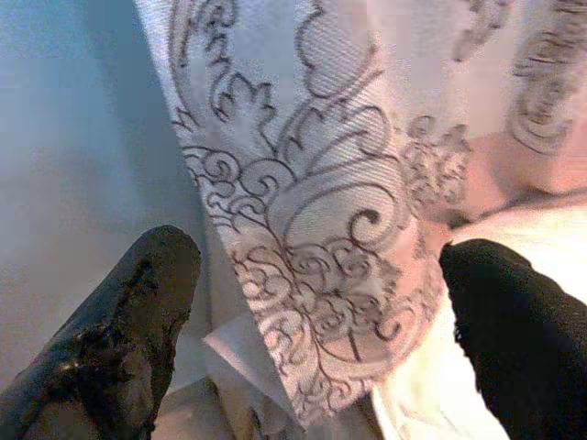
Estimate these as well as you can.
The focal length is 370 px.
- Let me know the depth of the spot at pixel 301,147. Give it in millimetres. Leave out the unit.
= 148
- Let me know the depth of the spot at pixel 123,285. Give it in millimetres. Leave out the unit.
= 70
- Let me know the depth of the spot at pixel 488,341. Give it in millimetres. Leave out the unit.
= 82
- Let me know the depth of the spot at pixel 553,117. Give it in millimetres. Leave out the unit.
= 321
